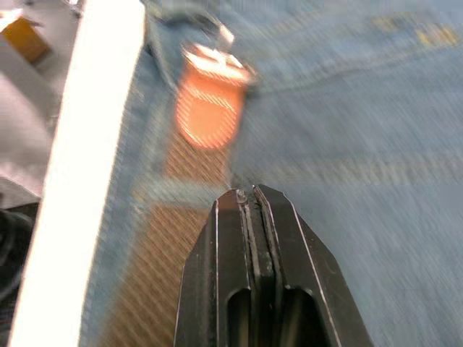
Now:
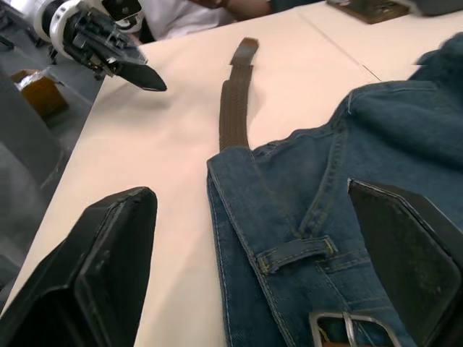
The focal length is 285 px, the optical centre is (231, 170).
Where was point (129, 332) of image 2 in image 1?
on the gripper
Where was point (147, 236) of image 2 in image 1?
on the gripper
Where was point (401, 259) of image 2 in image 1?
on the gripper
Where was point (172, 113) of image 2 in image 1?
out of view
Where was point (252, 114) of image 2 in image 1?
out of view
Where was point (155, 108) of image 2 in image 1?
out of view
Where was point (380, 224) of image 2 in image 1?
on the gripper
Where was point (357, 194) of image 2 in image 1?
on the gripper
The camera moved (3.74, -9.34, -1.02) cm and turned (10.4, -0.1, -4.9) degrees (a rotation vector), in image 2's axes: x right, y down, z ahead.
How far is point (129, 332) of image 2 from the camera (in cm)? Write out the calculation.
In image 1: it moves with the camera, so can't triangulate
Estimated depth ≈ 7.0 cm
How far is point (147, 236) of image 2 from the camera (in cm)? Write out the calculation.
In image 1: it moves with the camera, so can't triangulate
Estimated depth ≈ 8.9 cm
